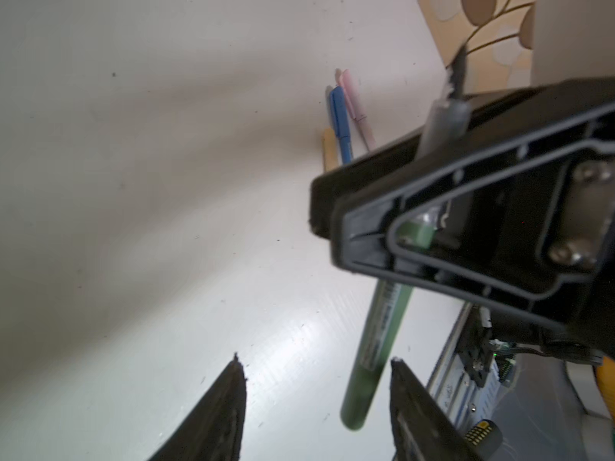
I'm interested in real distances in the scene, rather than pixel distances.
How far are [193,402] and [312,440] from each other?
0.10 m

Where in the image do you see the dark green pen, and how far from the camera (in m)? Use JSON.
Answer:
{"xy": [381, 331], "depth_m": 0.083}

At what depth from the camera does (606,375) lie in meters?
0.52

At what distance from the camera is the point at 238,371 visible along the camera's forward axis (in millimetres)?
87

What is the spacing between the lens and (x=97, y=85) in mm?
175

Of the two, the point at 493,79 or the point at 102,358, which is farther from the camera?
the point at 493,79

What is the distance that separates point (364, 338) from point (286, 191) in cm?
17.2

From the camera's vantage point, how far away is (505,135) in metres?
0.06

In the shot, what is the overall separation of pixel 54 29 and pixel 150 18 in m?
0.06

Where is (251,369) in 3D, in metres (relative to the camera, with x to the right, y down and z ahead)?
(-0.041, 0.098, 0.196)

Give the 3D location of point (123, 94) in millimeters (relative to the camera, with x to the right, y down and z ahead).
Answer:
(-126, -88, 183)

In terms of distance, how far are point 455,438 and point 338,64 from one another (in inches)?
13.83

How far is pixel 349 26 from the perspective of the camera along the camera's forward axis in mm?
345

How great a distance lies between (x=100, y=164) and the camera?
0.553 ft

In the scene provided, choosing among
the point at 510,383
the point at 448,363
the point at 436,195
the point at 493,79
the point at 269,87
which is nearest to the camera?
the point at 436,195

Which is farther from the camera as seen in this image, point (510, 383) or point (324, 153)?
point (510, 383)

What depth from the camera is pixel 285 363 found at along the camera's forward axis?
210mm

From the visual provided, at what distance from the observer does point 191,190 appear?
0.20m
